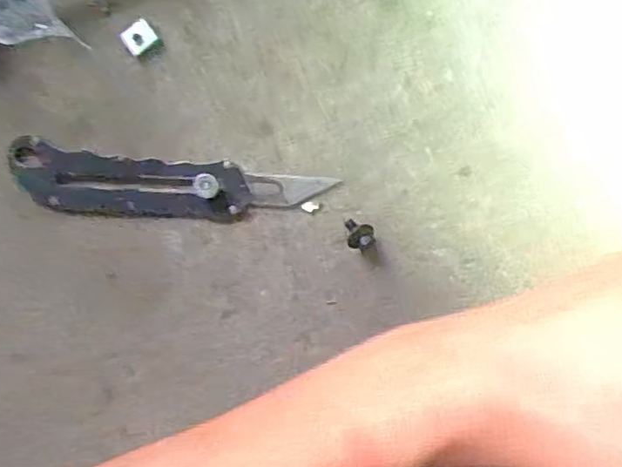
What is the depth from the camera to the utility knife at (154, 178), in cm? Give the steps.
Opposite edges: (10, 147), (334, 187)
Physical size parallel to the image plane: about 19.1 cm
Apparent size = sqrt((334 - 10)^2 + (187 - 147)^2) = 326 px
Focal length: about 640 px
Depth = focal length * physical size / apparent size = 640 * 19.1 / 326 = 37.5 cm
